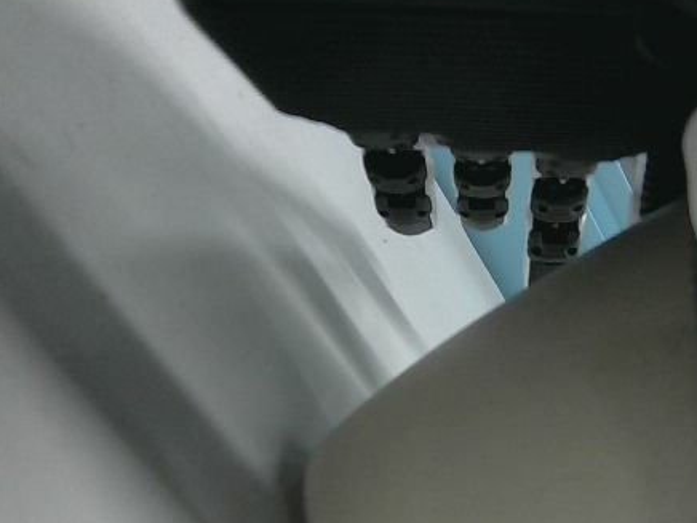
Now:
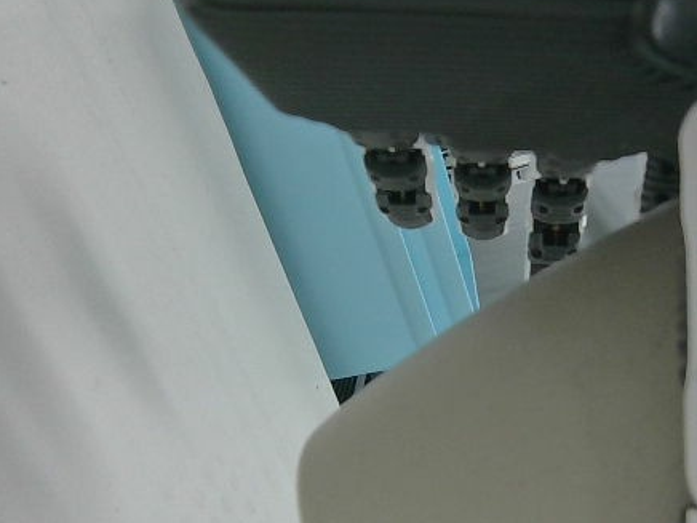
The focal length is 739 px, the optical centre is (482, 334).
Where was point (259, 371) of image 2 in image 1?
hidden
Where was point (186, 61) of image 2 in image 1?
hidden
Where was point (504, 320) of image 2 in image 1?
moved
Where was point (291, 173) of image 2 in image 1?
[512, 234]
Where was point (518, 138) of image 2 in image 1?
on the gripper
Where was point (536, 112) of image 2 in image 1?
on the gripper
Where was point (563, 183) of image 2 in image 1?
on the gripper
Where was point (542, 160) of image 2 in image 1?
on the gripper
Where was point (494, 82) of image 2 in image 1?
on the gripper
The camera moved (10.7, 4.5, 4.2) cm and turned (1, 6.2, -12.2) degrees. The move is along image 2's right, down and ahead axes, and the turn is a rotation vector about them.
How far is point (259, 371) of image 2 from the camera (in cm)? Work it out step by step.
Match in image 1: hidden, so can't triangulate
Depth ~ 42.9 cm
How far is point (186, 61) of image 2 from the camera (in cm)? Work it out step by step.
Match in image 1: hidden, so can't triangulate
Depth ~ 44.5 cm
